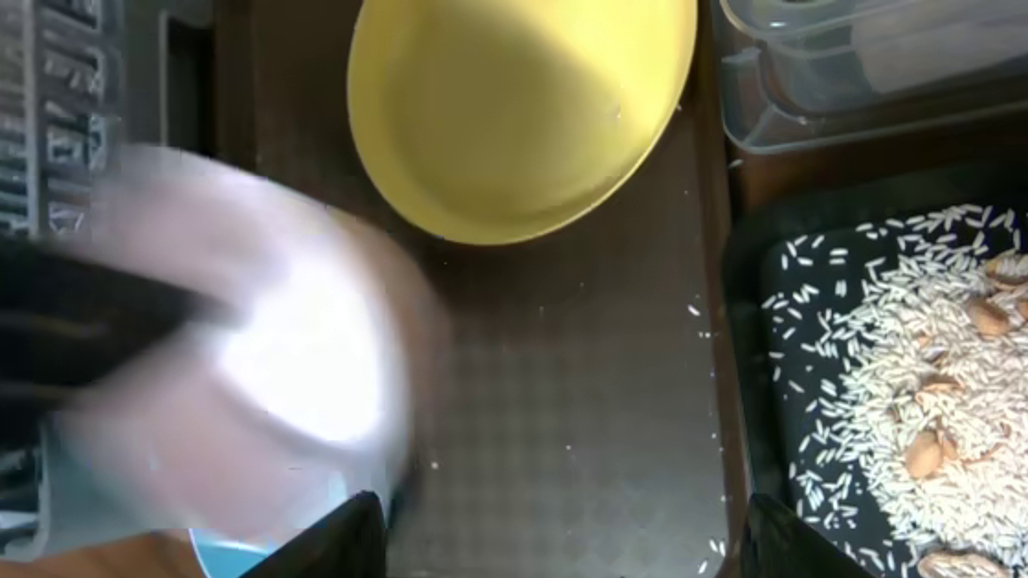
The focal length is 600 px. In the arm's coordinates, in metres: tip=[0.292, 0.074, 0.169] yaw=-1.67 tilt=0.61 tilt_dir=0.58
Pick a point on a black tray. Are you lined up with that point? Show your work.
Black tray: at (992, 184)
Spot straight below the gripper: (723, 422)
Offset right in the image ≈ 0.097 m
Offset up in the image ≈ 0.092 m
Image right, in the arm's axes = (cos(yaw), sin(yaw)) = (cos(-1.67), sin(-1.67)) = (-0.099, -0.995)
Image up, in the arm's axes = (-sin(yaw), cos(yaw)) = (0.995, -0.099)
Move = offset right × image right + offset up × image up = 0.097 × (-0.099, -0.995) + 0.092 × (0.995, -0.099) = (0.082, -0.106) m
Target = tip + move = (0.292, 0.074) + (0.082, -0.106) = (0.374, -0.032) m
Length of the move = √(0.082² + (-0.106)²) = 0.134 m
Lined up (within 0.02 m)? 0.134 ≥ 0.02, so no
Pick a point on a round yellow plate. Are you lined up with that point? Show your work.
Round yellow plate: at (514, 92)
Spot straight below the gripper: (723, 422)
Offset right in the image ≈ -0.100 m
Offset up in the image ≈ 0.160 m
Image right, in the arm's axes = (cos(yaw), sin(yaw)) = (cos(-1.67), sin(-1.67)) = (-0.099, -0.995)
Image up, in the arm's axes = (-sin(yaw), cos(yaw)) = (0.995, -0.099)
Move = offset right × image right + offset up × image up = -0.100 × (-0.099, -0.995) + 0.160 × (0.995, -0.099) = (0.169, 0.084) m
Target = tip + move = (0.292, 0.074) + (0.169, 0.084) = (0.461, 0.158) m
Length of the move = √(0.169² + 0.084²) = 0.189 m
Lined up (within 0.02 m)? 0.189 ≥ 0.02, so no
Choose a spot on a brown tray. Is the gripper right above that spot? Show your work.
Brown tray: at (581, 487)
Spot straight below the gripper: (723, 422)
Offset right in the image ≈ -0.066 m
Offset up in the image ≈ -0.034 m
Image right, in the arm's axes = (cos(yaw), sin(yaw)) = (cos(-1.67), sin(-1.67)) = (-0.099, -0.995)
Image up, in the arm's axes = (-sin(yaw), cos(yaw)) = (0.995, -0.099)
Move = offset right × image right + offset up × image up = -0.066 × (-0.099, -0.995) + (-0.034) × (0.995, -0.099) = (-0.027, 0.069) m
Target = tip + move = (0.292, 0.074) + (-0.027, 0.069) = (0.265, 0.143) m
Length of the move = √((-0.027)² + 0.069²) = 0.074 m
Lined up (within 0.02 m)? 0.074 ≥ 0.02, so no
